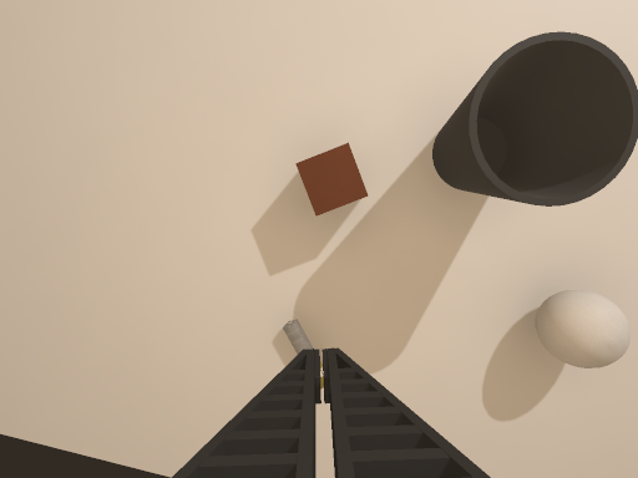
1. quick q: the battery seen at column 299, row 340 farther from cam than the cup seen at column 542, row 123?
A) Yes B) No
A) Yes
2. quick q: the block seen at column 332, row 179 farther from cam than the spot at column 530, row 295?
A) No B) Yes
A) No
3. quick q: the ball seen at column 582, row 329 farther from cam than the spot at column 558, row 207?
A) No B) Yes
A) No
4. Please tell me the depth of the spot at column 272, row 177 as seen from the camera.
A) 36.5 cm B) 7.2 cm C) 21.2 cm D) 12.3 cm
C) 21.2 cm
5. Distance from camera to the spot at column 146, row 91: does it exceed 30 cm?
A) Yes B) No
B) No
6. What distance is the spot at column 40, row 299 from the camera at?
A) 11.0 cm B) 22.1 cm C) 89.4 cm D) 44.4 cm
B) 22.1 cm
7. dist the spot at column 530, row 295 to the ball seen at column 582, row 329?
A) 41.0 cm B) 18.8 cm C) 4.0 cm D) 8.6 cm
C) 4.0 cm
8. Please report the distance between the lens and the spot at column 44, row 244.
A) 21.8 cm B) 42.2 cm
A) 21.8 cm
